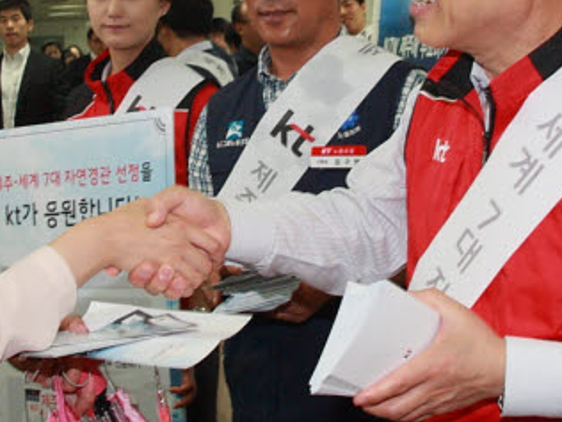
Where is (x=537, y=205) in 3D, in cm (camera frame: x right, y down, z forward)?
(35, -1, 130)

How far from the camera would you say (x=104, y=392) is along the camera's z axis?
1.53 meters

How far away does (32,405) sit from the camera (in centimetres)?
252

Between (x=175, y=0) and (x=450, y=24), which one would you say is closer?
(x=450, y=24)

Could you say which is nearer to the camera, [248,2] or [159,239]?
[159,239]

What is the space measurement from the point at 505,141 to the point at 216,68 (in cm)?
178

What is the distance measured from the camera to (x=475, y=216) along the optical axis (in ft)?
4.55

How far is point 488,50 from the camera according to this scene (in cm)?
149

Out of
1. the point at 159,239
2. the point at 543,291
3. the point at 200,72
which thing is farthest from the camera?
the point at 200,72

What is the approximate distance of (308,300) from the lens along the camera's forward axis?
201 centimetres

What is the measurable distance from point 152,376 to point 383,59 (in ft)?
3.12

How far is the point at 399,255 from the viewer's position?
1.80 meters

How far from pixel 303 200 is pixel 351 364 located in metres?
0.74

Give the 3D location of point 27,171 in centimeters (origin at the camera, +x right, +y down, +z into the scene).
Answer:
(-62, -10, 227)

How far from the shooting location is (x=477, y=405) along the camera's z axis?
4.53 feet

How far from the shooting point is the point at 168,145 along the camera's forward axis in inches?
85.2

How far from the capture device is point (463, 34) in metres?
1.47

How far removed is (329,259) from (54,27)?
129 feet

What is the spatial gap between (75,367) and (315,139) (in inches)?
33.6

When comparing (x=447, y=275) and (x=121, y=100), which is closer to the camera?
(x=447, y=275)

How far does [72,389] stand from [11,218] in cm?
87

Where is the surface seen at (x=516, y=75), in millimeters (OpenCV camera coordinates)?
(349, -202, 1417)

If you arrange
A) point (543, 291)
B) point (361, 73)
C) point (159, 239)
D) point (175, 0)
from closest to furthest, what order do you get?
point (543, 291) → point (159, 239) → point (361, 73) → point (175, 0)
